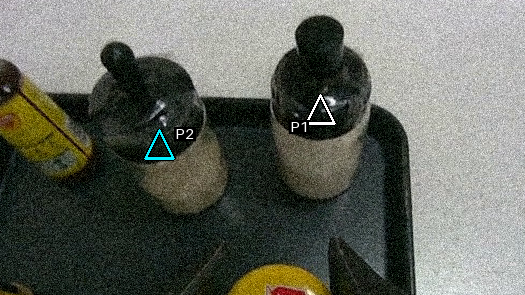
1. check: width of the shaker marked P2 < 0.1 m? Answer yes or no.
Yes.
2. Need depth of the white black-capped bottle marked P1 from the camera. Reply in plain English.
0.234 m from the camera.
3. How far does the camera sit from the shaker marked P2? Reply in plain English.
Looks like 0.237 m.
